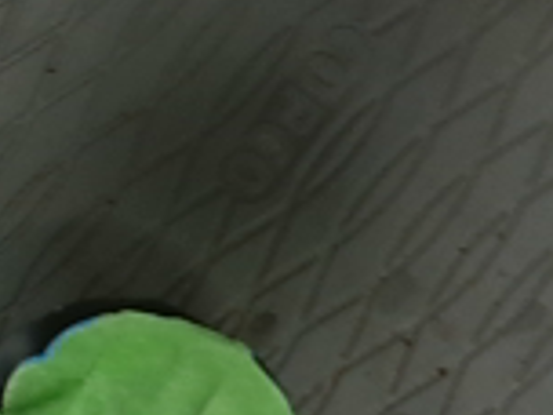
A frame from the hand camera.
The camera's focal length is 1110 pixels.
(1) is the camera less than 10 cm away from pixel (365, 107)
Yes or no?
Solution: no
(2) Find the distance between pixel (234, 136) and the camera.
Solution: 19.5 cm
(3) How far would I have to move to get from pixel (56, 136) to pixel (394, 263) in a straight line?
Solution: 6.3 cm
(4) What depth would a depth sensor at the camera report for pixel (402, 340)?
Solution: 19.6 cm
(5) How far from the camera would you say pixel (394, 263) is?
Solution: 19.7 cm
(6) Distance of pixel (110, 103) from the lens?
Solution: 19.3 cm
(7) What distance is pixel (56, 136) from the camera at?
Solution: 19.1 cm
